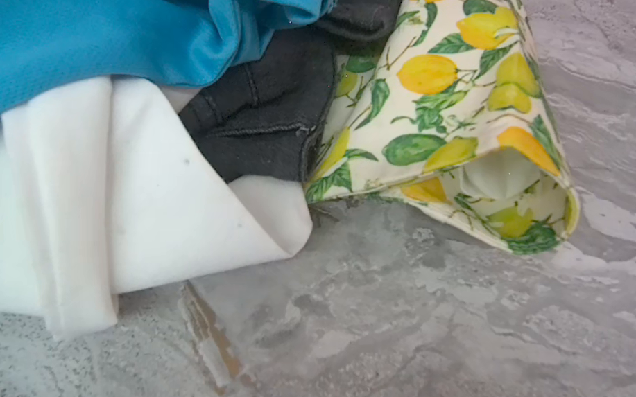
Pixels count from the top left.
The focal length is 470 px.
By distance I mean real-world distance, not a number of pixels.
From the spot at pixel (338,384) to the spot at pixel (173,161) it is 97 mm.
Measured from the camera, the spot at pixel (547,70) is 290 mm away.
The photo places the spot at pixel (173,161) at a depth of 158 mm.
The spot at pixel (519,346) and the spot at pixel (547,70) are 176 mm apart.
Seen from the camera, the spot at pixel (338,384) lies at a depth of 175 mm.
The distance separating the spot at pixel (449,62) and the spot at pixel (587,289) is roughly 105 mm.
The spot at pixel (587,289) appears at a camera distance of 200 mm.
